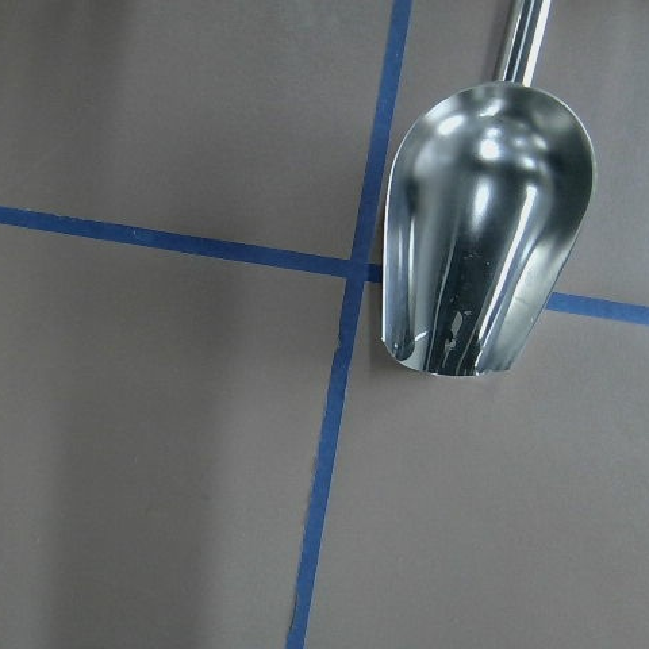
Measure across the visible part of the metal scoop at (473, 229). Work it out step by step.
Actual span ~ 18.7 cm
Opposite edges: (421, 370), (540, 48)
Apparent span = sqrt((540 - 421)**2 + (370 - 48)**2) = 343 px
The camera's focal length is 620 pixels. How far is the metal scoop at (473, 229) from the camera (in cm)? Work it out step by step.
Distance from the camera = focal length * actual span / apparent span = 620 * 18.7 / 343 = 33.8 cm
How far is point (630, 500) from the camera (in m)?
0.339
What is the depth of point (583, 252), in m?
0.340
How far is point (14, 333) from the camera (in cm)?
35.6
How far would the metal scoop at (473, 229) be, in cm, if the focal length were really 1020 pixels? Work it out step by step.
Distance from the camera = focal length * actual span / apparent span = 1020 * 18.7 / 343 = 55.6 cm
